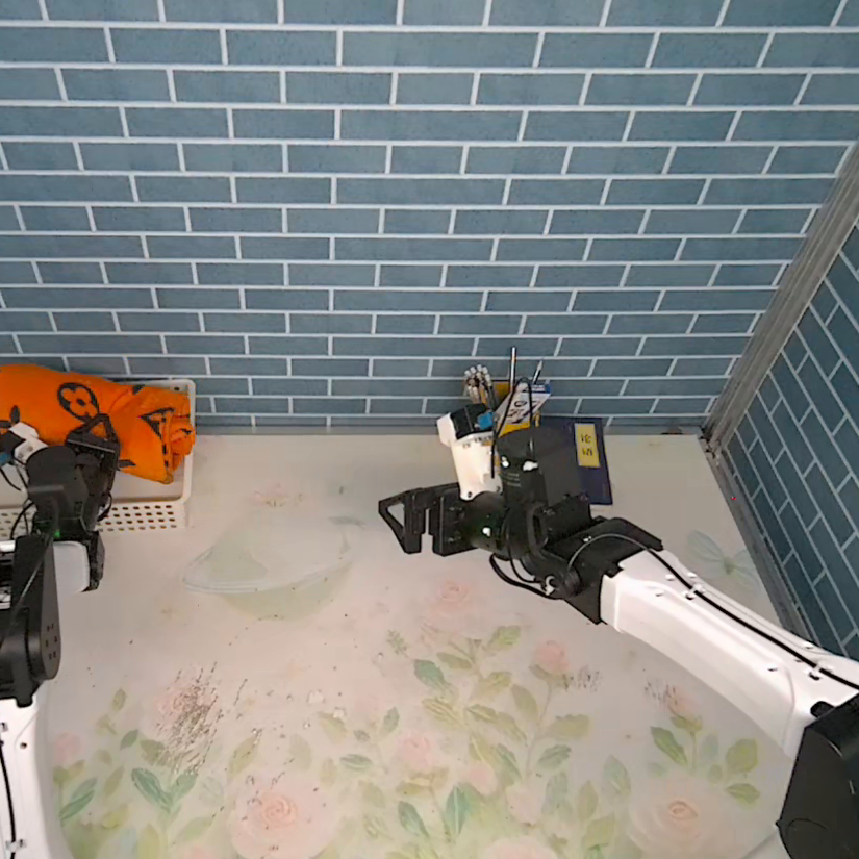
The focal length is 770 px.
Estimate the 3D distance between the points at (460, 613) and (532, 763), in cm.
21.2
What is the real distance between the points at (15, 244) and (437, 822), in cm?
88.8
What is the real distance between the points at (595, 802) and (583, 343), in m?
0.646
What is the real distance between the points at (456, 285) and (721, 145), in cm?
34.9
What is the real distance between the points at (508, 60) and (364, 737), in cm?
78.4
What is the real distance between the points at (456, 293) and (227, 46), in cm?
42.5
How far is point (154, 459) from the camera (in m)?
1.010
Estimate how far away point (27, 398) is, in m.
1.003
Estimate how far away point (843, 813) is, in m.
0.449
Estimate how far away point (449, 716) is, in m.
0.928
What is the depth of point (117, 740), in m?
0.910
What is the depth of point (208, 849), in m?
0.834
